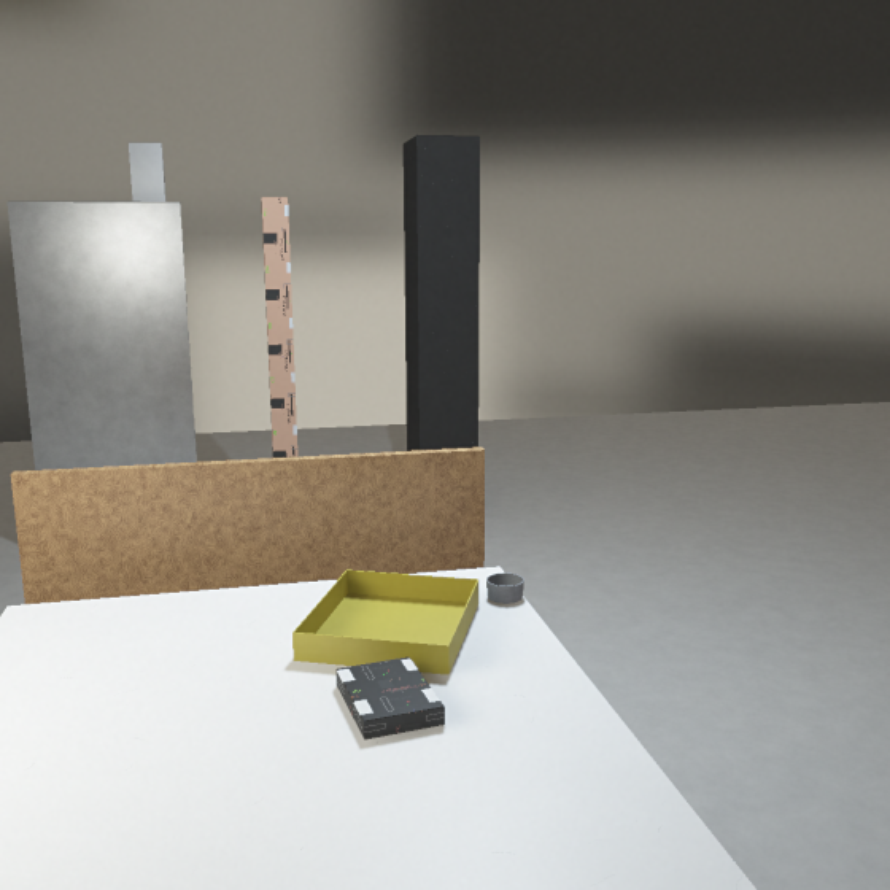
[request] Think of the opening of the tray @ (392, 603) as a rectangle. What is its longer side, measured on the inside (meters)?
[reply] 0.206 metres
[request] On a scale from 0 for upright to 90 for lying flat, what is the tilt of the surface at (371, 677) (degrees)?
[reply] 90 deg
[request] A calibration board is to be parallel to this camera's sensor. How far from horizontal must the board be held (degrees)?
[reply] 77 deg
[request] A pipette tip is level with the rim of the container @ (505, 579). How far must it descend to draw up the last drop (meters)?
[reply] 0.023 metres
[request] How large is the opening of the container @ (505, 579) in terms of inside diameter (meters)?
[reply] 0.048 metres
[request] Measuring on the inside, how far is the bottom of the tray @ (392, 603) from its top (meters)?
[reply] 0.034 metres
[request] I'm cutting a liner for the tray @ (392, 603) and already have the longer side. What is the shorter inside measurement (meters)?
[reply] 0.181 metres
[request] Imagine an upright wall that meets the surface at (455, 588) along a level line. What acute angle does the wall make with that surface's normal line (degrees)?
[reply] 90 deg
